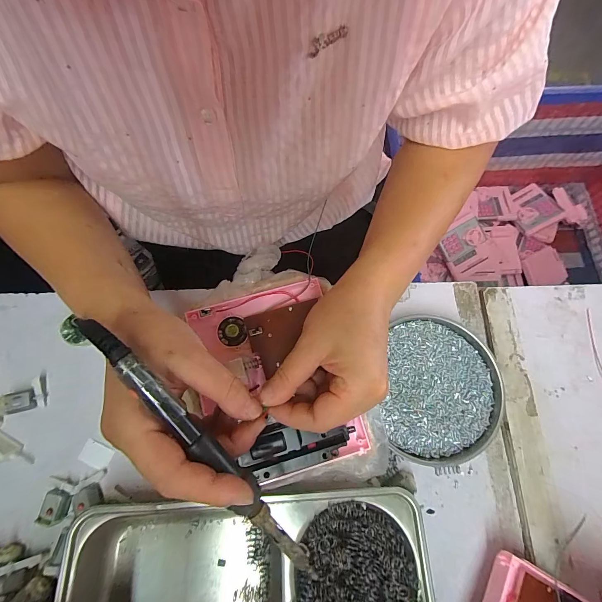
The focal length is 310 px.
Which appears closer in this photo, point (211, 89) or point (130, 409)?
point (130, 409)

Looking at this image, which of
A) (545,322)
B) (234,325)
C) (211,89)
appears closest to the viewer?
(211,89)

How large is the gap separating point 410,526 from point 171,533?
0.683 ft

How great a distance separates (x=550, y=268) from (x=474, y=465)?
3.195 feet

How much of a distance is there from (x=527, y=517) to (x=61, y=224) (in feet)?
1.591

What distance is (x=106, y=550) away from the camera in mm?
262

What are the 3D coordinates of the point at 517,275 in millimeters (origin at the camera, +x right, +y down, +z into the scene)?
(675, -79, 980)

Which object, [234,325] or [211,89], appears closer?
[211,89]

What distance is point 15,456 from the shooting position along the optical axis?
297 mm

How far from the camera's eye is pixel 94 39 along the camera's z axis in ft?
0.565

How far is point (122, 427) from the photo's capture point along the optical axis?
16.8 centimetres

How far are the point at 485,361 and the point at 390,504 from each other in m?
0.163

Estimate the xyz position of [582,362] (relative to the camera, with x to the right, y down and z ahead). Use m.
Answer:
(0.292, 0.064, 0.326)

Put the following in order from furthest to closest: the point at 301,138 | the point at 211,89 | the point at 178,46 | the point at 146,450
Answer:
the point at 301,138
the point at 211,89
the point at 178,46
the point at 146,450

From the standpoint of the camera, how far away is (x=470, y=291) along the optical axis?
35.1 cm

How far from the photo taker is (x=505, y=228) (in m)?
1.055

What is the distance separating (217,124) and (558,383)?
15.54 inches

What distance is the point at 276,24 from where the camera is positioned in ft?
0.581

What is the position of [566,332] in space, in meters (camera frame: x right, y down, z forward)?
(0.281, 0.033, 0.333)

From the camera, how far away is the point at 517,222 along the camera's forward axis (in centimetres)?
105.8

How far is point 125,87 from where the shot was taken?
19.2 cm

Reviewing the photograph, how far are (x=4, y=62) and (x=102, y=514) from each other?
0.313 m

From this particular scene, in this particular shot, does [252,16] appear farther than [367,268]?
No
